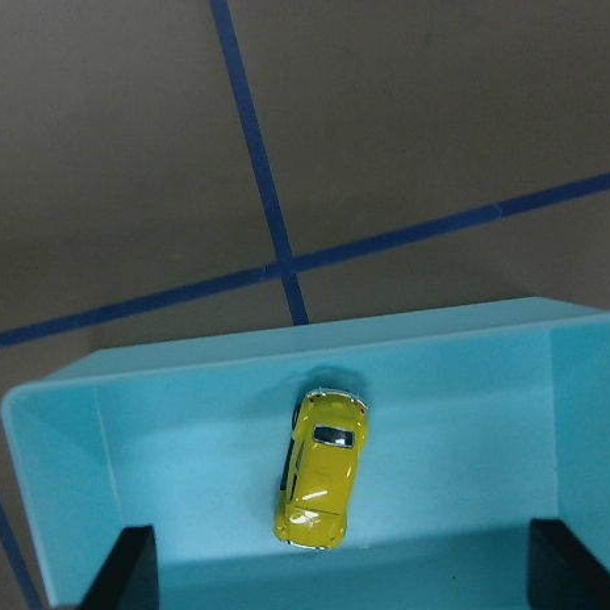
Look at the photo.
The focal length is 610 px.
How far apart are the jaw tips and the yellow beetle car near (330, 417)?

Roughly 0.204 metres

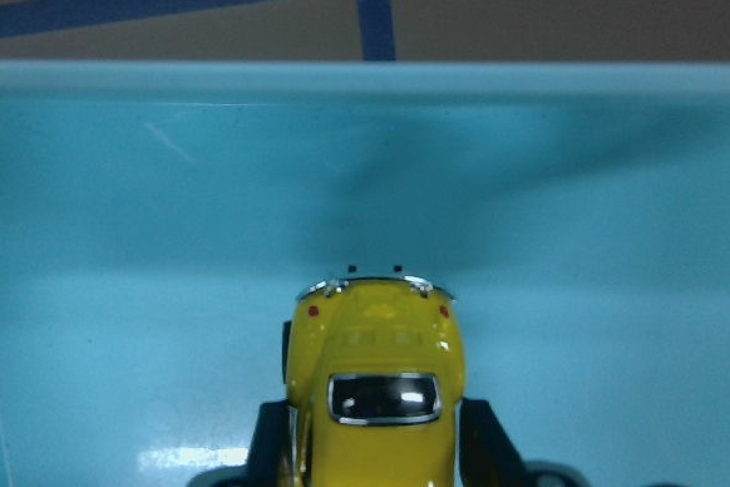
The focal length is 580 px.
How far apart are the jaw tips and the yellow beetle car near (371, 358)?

Roughly 0.033 metres

